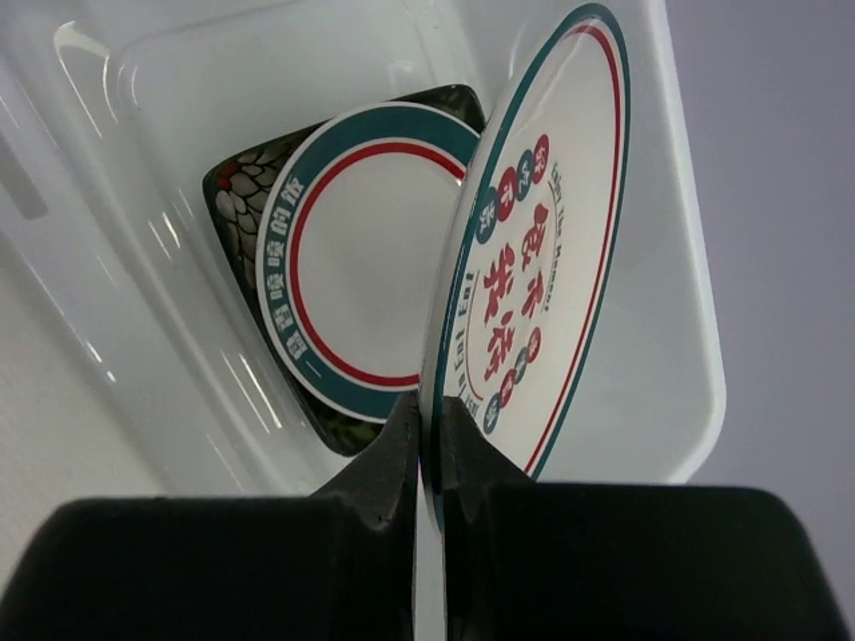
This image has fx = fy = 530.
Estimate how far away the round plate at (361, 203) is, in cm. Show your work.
Physical span ≈ 17.2 cm
Opposite edges: (316, 395), (387, 104)
Span in pixels = √((387 - 316)² + (395 - 104)²) = 300 px
Depth = focal length × physical span / span in pixels = 530 × 17.2 / 300 = 30.4 cm
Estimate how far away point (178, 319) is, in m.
0.293
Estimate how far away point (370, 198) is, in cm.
31.4
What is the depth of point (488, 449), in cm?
10.0
